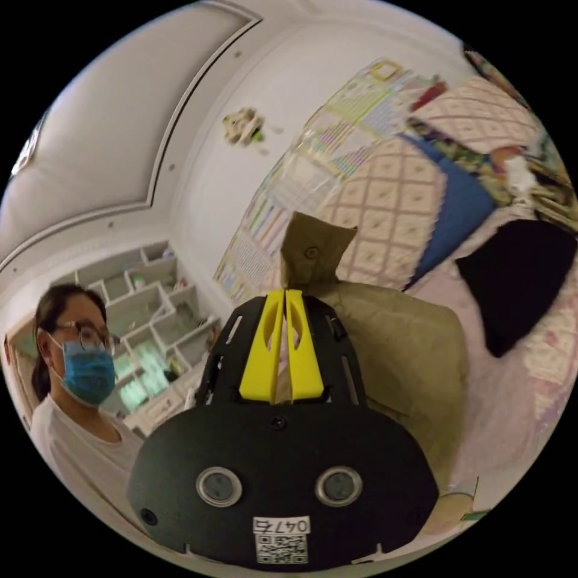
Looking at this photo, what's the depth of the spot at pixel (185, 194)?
6.8 feet

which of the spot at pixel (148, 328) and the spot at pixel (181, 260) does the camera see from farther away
the spot at pixel (181, 260)

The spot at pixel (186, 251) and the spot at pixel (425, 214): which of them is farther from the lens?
the spot at pixel (186, 251)

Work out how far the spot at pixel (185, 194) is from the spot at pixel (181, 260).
3.4 feet

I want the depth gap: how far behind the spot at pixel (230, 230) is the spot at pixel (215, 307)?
1.4 feet

